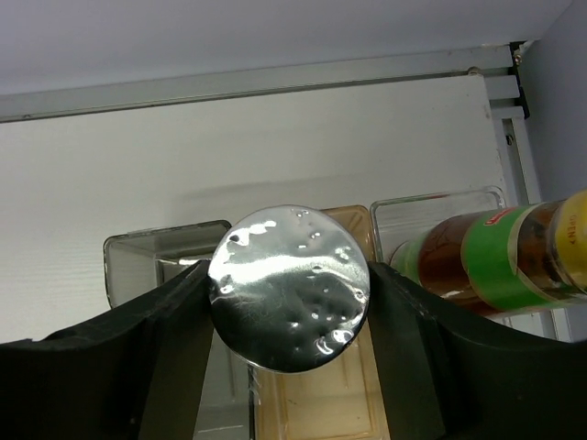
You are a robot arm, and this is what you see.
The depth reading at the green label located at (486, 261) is 12.9 centimeters.
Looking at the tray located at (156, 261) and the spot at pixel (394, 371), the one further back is the tray located at (156, 261).
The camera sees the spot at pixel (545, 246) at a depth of 10.2 centimeters.
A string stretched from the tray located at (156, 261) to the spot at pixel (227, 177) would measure 8.5 centimeters.
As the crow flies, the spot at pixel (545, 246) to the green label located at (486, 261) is 2.8 centimeters.
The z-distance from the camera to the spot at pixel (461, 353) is 6.2 centimeters.
